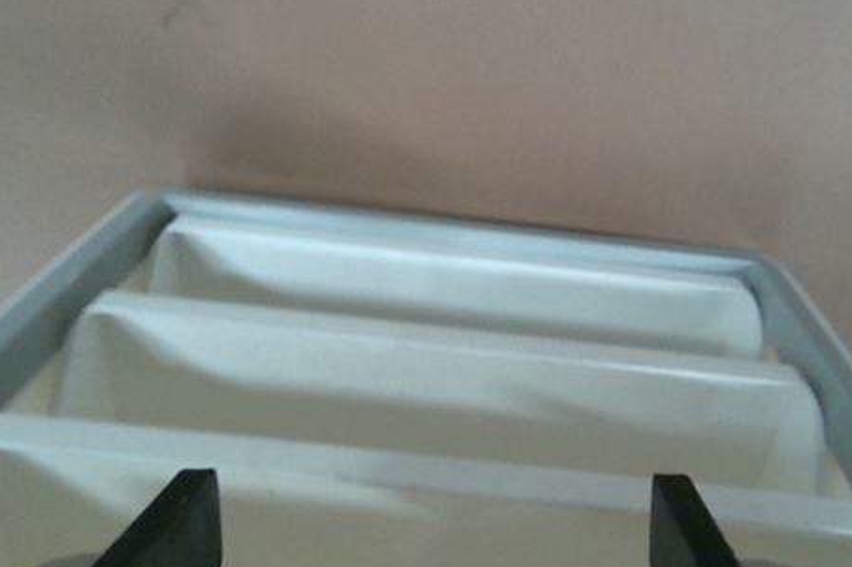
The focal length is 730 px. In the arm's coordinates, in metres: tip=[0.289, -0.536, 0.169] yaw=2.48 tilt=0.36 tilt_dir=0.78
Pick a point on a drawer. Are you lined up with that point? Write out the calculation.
Drawer: at (421, 532)
Where the gripper would land: (476, 206)
Gap right in the image ≈ -0.007 m
Gap up in the image ≈ -0.023 m
Image right, in the arm's axes = (cos(yaw), sin(yaw)) = (cos(2.48), sin(2.48)) = (-0.789, 0.614)
Image up, in the arm's axes = (-sin(yaw), cos(yaw)) = (-0.614, -0.789)
Move = gap right × image right + gap up × image up = -0.007 × (-0.789, 0.614) + (-0.023) × (-0.614, -0.789) = (0.020, 0.014) m
Target = tip + move = (0.289, -0.536) + (0.020, 0.014) = (0.309, -0.522) m
Length of the move = √(0.020² + 0.014²) = 0.024 m
Lined up (within 0.02 m)? 0.024 ≥ 0.02, so no
